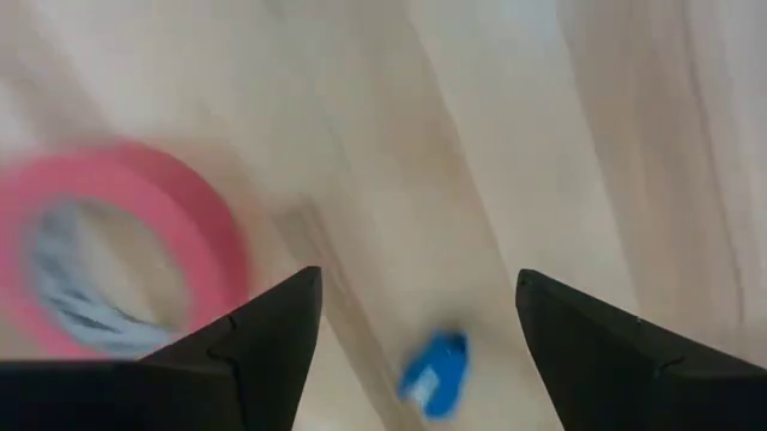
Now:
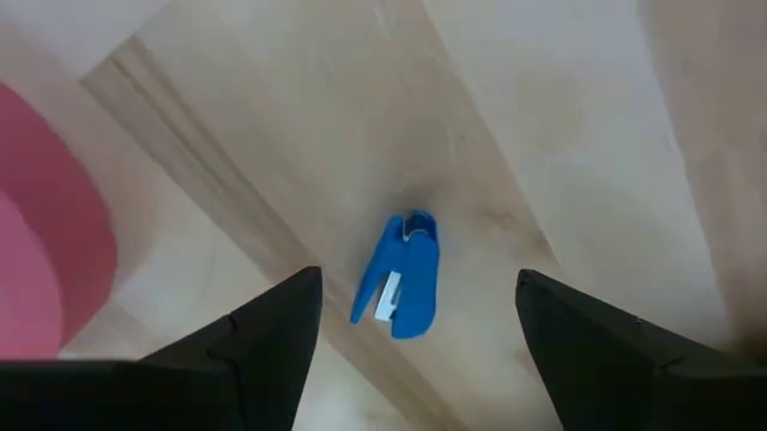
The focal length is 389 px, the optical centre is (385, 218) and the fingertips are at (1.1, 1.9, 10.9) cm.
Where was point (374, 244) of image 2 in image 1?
[421, 349]
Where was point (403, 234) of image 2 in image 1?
[446, 348]
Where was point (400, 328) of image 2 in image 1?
[433, 409]
